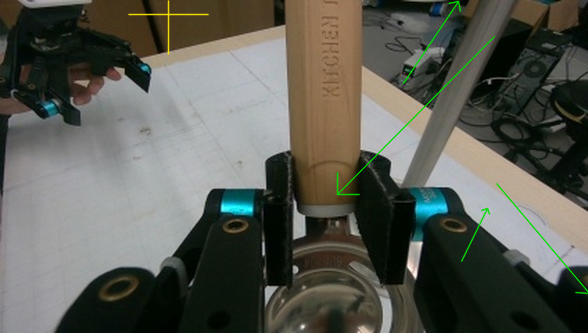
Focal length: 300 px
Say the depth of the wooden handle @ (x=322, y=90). about 0.083 m
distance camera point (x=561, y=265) about 0.295 m
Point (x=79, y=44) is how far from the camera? about 0.345 m
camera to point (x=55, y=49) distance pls about 0.323 m
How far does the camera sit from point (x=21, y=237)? about 0.312 m
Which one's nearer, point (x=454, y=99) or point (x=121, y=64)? point (x=454, y=99)
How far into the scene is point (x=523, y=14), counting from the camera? about 2.002 m
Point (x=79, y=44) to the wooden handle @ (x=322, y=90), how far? about 0.385 m
